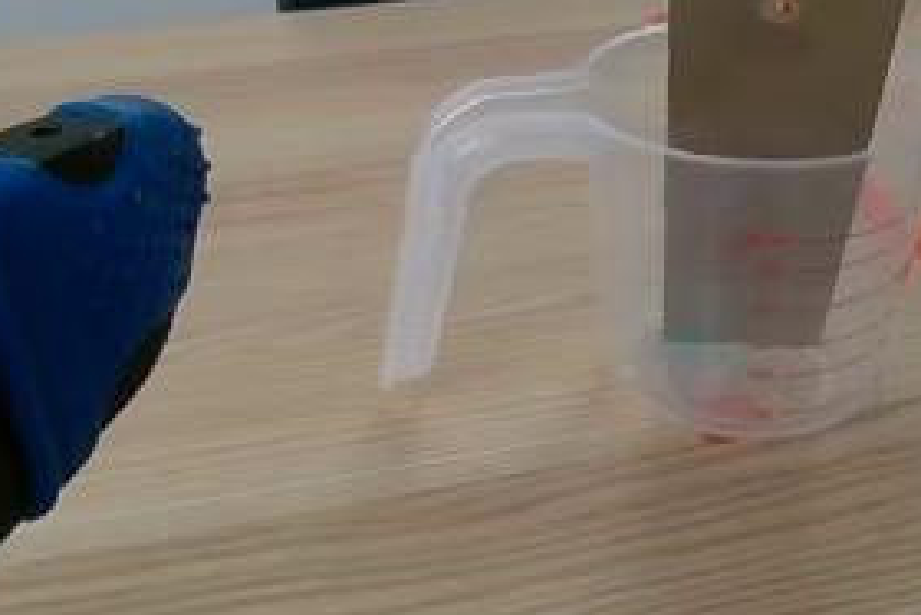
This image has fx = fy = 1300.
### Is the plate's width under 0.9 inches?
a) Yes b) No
b) No

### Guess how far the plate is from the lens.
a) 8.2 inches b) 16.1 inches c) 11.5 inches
c) 11.5 inches

